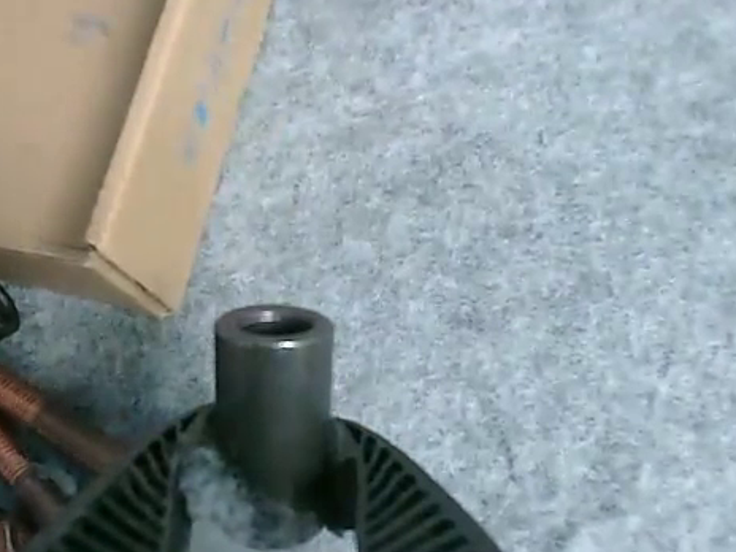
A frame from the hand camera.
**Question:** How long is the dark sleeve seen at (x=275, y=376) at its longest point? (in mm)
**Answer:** approx. 31 mm

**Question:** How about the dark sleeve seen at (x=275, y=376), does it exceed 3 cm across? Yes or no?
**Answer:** no

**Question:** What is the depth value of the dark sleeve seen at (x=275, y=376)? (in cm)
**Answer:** approx. 10.5 cm

